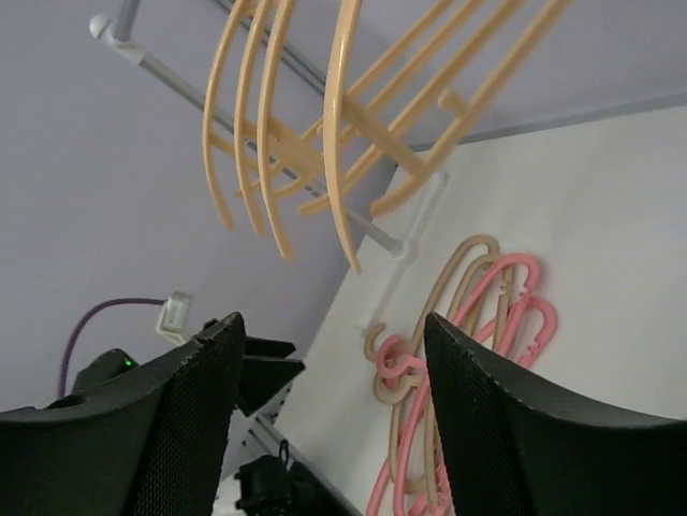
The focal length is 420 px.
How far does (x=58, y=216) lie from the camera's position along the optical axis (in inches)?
28.53

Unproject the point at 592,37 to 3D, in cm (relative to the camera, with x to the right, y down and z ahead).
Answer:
(34.1, -30.7, 56.9)

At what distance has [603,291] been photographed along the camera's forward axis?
52.6 cm

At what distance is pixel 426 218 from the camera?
84.6 cm

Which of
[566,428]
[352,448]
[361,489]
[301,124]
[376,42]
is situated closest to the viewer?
[566,428]

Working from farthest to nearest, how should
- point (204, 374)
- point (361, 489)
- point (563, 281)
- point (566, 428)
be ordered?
point (361, 489) > point (563, 281) > point (204, 374) > point (566, 428)

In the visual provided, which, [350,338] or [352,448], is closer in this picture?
[352,448]

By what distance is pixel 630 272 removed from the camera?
1.682ft

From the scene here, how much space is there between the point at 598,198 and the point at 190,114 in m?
0.730

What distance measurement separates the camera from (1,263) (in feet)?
2.265

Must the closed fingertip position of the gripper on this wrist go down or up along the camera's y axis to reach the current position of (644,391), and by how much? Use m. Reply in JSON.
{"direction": "down", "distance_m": 0.119}

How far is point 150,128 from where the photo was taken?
0.787m

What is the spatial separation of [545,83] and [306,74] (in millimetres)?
498

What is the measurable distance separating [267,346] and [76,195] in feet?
1.521

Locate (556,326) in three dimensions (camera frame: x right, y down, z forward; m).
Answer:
(0.280, 0.085, 0.548)

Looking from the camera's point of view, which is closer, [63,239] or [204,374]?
[204,374]

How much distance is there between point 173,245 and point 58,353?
27.6 cm

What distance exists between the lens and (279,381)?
0.491 metres

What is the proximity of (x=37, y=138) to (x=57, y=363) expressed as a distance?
0.394 m

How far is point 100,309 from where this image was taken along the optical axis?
771 mm

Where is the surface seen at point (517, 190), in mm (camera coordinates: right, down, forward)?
(295, -119, 709)

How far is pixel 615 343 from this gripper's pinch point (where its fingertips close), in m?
0.475

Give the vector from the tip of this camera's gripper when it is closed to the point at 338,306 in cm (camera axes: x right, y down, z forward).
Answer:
(-0.7, 8.0, 78.1)

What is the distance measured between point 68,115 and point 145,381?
81.2 centimetres

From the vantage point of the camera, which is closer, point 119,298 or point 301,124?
point 119,298

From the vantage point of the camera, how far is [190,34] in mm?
804

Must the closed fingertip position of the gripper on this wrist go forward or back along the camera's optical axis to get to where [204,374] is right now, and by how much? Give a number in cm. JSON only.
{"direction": "back", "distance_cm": 4.8}
